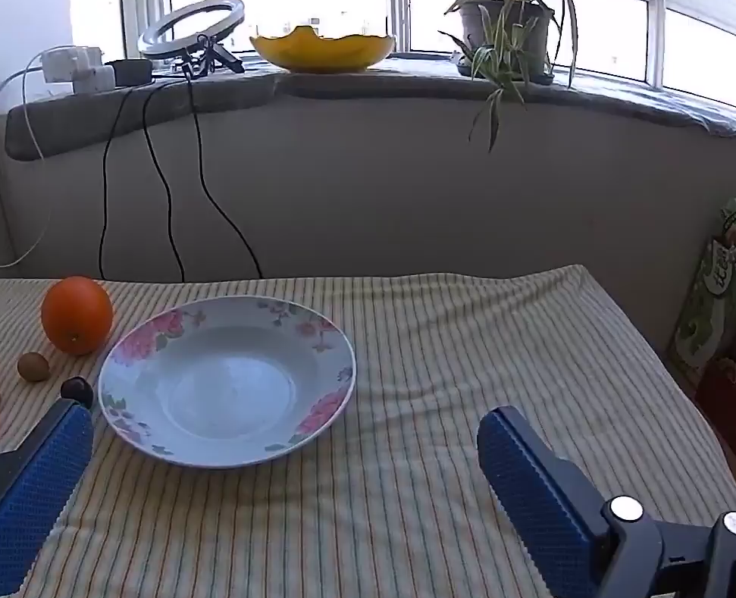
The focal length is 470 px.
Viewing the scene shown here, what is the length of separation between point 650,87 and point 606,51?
190 millimetres

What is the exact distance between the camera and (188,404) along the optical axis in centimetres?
29.9

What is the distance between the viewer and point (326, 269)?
638mm

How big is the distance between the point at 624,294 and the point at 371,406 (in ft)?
1.899

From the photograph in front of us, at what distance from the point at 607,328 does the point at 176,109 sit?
20.92 inches

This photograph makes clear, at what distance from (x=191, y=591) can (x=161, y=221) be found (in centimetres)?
49.0

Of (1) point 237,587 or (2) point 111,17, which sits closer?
(1) point 237,587

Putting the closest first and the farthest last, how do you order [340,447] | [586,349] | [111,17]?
1. [340,447]
2. [586,349]
3. [111,17]

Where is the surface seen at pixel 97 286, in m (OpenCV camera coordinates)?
(-0.223, -0.008, 0.341)

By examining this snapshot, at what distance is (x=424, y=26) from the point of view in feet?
3.777

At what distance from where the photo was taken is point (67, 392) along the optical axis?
0.916 feet

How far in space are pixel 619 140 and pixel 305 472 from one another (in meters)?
0.592

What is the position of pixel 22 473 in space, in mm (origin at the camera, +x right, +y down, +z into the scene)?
(-62, 34, 64)

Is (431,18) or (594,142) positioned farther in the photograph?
(431,18)

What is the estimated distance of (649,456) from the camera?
26.7 centimetres

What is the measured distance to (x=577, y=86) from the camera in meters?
0.557

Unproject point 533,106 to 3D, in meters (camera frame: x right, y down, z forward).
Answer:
(0.222, -0.240, 0.540)

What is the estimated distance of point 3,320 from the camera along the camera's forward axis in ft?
1.193

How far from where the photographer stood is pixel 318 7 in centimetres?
110.5

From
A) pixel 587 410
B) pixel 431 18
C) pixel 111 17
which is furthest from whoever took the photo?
pixel 431 18

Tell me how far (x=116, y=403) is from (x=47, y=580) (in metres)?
0.126

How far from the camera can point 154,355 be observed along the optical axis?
318 mm
